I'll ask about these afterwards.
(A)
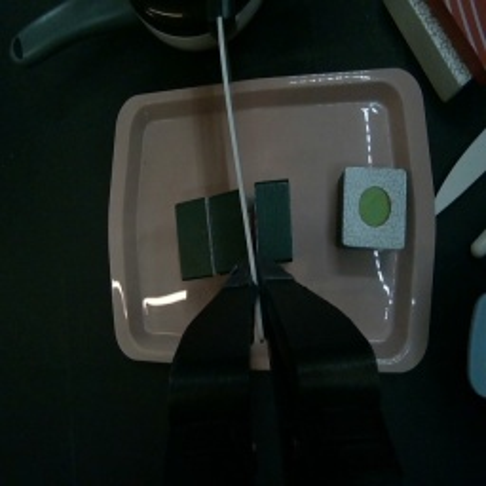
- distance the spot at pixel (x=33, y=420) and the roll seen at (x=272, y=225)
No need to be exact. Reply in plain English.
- The actual distance between the spot at pixel (x=33, y=420) and the roll seen at (x=272, y=225) is close to 23 cm.
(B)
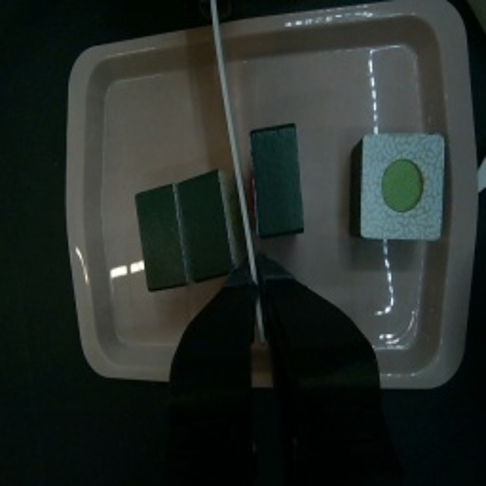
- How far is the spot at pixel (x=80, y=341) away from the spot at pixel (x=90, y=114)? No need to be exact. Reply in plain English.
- The distance from the spot at pixel (x=80, y=341) to the spot at pixel (x=90, y=114) is 11 cm.
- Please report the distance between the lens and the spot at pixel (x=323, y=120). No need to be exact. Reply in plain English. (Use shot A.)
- The picture puts the spot at pixel (x=323, y=120) at a depth of 21 cm.
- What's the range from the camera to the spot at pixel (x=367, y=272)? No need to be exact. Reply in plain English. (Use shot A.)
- The camera sees the spot at pixel (x=367, y=272) at a depth of 20 cm.
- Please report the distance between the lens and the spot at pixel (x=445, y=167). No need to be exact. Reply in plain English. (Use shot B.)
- The distance from the camera to the spot at pixel (x=445, y=167) is 15 cm.
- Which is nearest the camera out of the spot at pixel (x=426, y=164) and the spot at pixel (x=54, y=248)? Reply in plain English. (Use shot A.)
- Between the spot at pixel (x=426, y=164) and the spot at pixel (x=54, y=248), the one more in the foreground is the spot at pixel (x=426, y=164).
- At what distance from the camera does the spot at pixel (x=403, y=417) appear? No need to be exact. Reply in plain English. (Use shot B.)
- The spot at pixel (x=403, y=417) appears at a camera distance of 16 cm.
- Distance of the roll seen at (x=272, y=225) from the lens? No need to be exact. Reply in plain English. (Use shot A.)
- Measured from the camera, the roll seen at (x=272, y=225) is 18 cm away.
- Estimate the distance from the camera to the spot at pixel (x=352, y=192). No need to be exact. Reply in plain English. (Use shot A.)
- Relative to the camera, the spot at pixel (x=352, y=192) sits at a depth of 18 cm.
